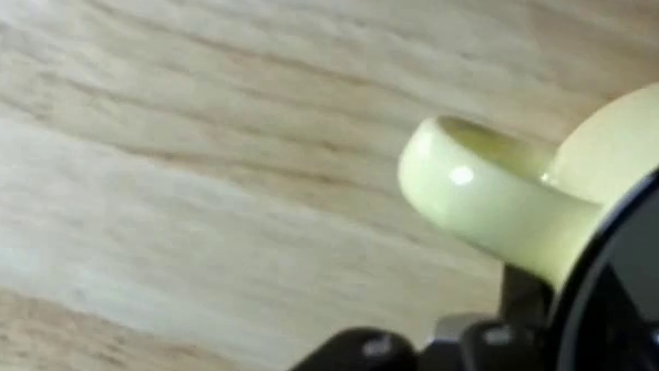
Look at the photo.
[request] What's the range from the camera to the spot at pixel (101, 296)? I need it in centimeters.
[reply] 24.3 cm
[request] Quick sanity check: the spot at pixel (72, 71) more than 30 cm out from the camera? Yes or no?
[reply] no
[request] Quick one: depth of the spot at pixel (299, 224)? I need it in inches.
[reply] 9.0 in
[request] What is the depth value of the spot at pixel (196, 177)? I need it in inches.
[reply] 9.1 in
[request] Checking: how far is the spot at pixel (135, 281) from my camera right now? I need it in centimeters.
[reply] 24.0 cm
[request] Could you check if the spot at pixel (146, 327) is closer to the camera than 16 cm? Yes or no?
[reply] no
